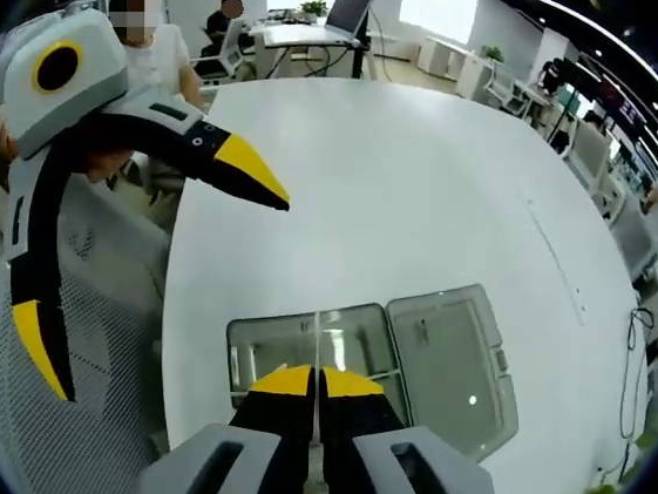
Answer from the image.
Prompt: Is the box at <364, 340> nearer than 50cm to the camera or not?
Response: Yes

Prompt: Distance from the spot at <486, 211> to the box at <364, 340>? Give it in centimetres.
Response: roughly 27.6cm

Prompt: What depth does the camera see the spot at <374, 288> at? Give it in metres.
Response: Somewhere near 0.236m.

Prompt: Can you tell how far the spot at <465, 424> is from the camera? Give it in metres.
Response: About 0.144m.

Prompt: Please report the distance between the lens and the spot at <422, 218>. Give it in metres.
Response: 0.295m.

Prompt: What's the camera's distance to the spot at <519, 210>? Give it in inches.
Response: The camera is 13.5in from the spot at <519, 210>.

